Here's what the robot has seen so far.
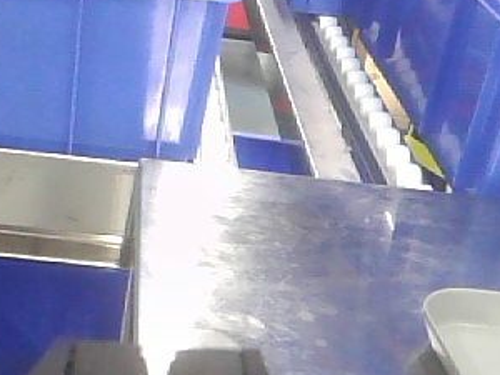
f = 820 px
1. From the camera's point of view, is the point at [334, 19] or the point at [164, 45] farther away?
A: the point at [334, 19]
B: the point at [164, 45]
A
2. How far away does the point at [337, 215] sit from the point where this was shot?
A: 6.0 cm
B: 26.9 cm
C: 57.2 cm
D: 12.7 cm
C
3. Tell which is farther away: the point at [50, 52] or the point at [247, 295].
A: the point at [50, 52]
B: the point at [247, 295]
A
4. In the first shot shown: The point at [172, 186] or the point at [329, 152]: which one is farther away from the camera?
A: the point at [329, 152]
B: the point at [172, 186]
A
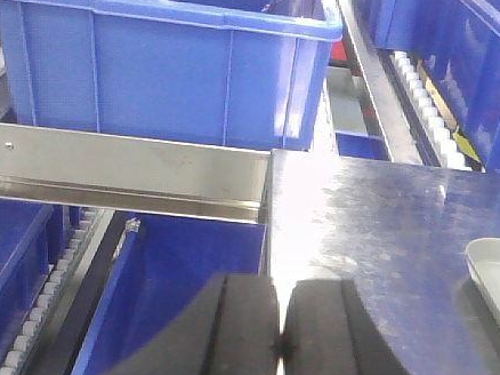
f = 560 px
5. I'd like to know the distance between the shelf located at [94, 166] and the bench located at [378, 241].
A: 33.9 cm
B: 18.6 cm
A
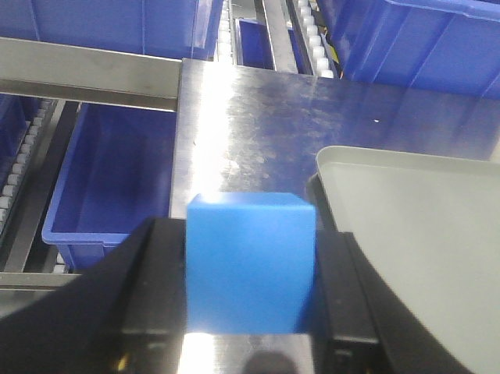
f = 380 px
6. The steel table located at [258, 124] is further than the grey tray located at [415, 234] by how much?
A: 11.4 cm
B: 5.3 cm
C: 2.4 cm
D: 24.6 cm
A
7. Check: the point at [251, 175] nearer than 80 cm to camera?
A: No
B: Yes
B
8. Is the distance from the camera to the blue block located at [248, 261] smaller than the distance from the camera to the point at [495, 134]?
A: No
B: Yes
B
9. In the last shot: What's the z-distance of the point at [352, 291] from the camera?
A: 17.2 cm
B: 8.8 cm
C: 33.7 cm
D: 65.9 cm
B
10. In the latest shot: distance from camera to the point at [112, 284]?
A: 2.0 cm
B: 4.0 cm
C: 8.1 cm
C
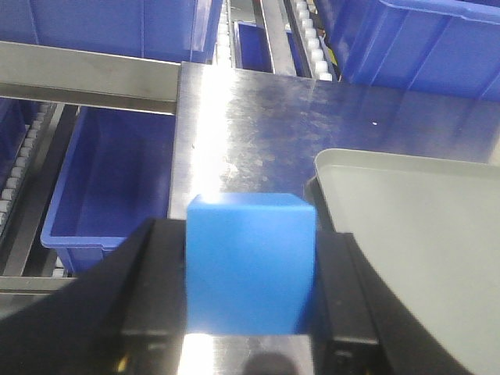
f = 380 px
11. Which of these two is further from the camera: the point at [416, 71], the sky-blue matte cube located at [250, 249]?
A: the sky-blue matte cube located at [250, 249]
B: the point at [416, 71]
B
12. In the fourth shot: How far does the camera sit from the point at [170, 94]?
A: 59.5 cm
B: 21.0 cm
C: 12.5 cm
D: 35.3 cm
A
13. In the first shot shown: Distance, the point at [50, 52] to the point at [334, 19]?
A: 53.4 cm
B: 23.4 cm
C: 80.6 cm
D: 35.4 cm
A
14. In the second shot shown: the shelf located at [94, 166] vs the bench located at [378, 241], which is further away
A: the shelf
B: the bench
A
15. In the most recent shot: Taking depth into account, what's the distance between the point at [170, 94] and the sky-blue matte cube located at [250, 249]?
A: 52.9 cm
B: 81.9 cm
A
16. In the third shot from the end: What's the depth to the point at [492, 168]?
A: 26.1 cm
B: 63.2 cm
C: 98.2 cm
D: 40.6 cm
B
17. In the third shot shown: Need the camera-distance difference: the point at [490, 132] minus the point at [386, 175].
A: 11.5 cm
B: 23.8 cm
A
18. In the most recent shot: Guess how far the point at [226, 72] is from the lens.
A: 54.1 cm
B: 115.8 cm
A
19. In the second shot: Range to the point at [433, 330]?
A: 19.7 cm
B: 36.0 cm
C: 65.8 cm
B
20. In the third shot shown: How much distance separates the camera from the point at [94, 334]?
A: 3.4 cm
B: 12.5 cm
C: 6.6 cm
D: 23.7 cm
C
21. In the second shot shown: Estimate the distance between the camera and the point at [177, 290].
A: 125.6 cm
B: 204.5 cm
A
